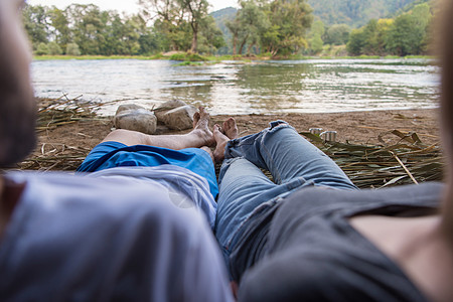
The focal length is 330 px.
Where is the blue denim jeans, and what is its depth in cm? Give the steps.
Pixel: (258, 186)
Endpoints: (217, 207), (316, 147)
Size in pixels = sqrt((316 - 217)^2 + (207 - 147)^2) = 116 px
Physical size: about 38.8 cm
Depth = focal length * physical size / size in pixels = 330 * 38.8 / 116 = 110.4 cm
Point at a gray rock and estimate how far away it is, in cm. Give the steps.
Pixel: (135, 119)
Endpoints: (116, 114), (156, 124)
Size in pixels = sqrt((156 - 116)^2 + (124 - 114)^2) = 41 px
Physical size: about 29.3 cm
Depth = focal length * physical size / size in pixels = 330 * 29.3 / 41 = 235.8 cm
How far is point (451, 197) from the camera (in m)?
0.60
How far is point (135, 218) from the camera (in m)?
0.58
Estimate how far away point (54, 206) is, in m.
0.57
